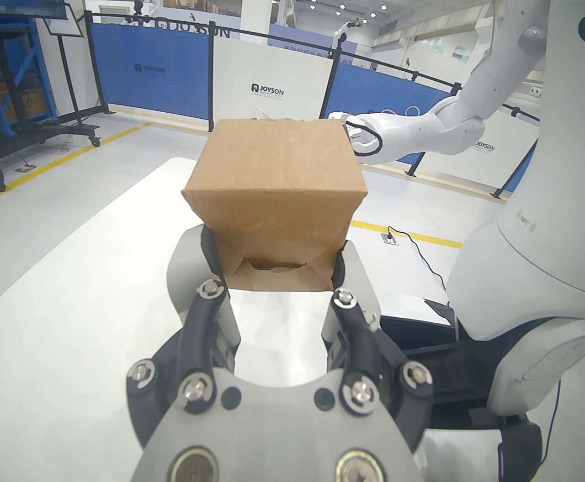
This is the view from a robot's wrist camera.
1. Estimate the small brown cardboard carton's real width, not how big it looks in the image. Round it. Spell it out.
Three inches.
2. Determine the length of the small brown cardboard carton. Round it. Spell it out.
Four inches.
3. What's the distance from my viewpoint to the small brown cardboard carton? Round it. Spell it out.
Three inches.
